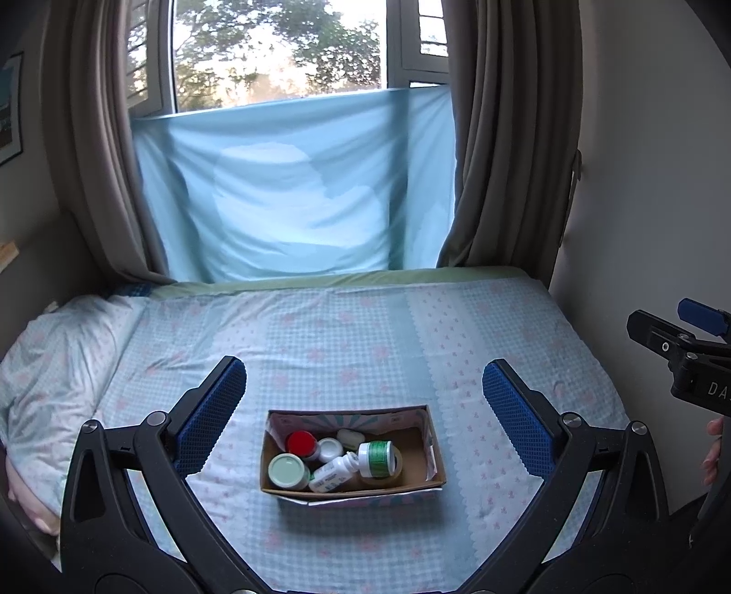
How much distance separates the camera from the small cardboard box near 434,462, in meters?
It's 0.411m away.

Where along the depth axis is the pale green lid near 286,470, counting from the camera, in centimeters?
Looks like 39.8cm.

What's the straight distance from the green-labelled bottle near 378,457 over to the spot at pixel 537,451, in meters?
roughly 0.432m

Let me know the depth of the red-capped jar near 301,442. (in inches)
About 17.5in.

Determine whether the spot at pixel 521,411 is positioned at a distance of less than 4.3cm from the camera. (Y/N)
N

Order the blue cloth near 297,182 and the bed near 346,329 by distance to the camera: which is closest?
The bed, I think.

